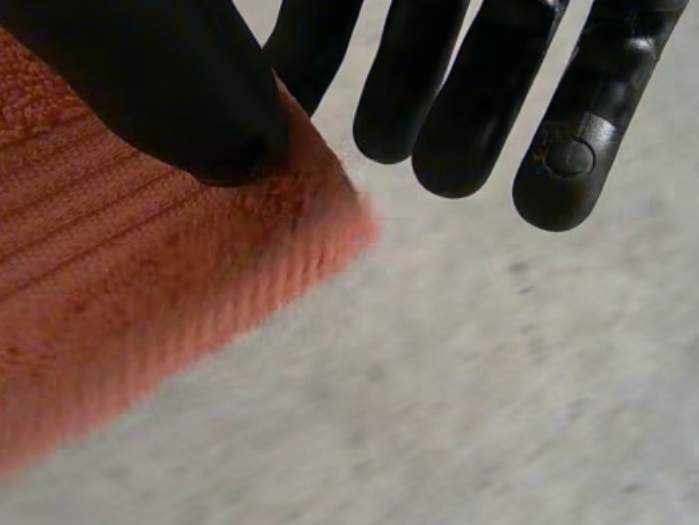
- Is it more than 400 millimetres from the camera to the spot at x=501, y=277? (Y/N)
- Y
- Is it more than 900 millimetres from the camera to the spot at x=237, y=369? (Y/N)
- N
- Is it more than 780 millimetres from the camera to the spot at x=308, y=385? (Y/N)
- N
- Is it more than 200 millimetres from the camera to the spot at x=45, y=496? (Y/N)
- Y
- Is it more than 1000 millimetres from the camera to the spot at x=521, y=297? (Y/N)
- N
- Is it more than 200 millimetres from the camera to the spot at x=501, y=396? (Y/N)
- Y
